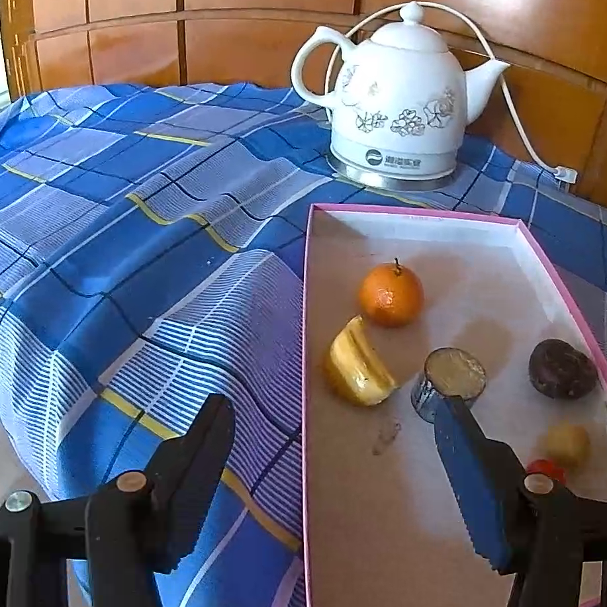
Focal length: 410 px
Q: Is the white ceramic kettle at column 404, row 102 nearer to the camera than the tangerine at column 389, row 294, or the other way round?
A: the tangerine
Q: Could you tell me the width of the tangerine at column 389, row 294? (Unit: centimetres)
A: ~4.0 cm
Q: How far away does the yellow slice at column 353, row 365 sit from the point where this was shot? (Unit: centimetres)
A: ~20.6 cm
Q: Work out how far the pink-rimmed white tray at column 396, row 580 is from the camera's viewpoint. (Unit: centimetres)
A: ~14.6 cm
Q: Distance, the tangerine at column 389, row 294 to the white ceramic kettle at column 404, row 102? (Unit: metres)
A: ~0.214 m
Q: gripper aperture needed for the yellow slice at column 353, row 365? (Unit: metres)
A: ~0.030 m
